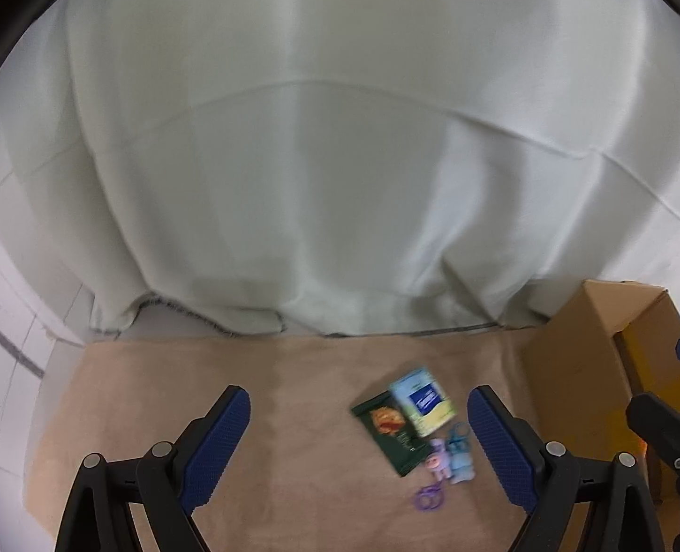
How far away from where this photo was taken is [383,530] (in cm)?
18.5

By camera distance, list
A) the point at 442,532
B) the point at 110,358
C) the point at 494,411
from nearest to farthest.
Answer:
the point at 494,411 < the point at 442,532 < the point at 110,358

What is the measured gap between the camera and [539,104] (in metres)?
0.157

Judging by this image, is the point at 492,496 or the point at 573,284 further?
the point at 573,284

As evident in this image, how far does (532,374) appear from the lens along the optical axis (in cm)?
29.8

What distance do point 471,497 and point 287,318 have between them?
286mm

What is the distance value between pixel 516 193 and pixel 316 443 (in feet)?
1.005

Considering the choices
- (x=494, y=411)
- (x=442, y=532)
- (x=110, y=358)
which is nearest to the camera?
(x=494, y=411)

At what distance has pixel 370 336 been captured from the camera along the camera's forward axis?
1.076 ft

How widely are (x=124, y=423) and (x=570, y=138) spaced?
1.866 ft

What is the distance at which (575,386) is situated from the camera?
218mm

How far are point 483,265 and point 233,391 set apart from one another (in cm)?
29.1

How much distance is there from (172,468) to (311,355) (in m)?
0.259

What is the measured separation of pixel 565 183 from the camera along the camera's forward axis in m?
0.218

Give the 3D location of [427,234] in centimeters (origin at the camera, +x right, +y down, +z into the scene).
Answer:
(7.7, -3.8, 24.6)

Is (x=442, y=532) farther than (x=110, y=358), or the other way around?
(x=110, y=358)

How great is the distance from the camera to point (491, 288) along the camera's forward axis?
321mm

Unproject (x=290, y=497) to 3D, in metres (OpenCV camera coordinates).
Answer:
(-0.049, 0.205, 0.208)

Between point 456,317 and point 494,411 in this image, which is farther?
point 456,317

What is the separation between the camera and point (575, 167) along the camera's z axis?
0.202 meters

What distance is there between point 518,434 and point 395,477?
0.215 m

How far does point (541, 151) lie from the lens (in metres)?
0.189

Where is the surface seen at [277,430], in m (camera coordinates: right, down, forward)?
(-0.064, 0.153, 0.254)
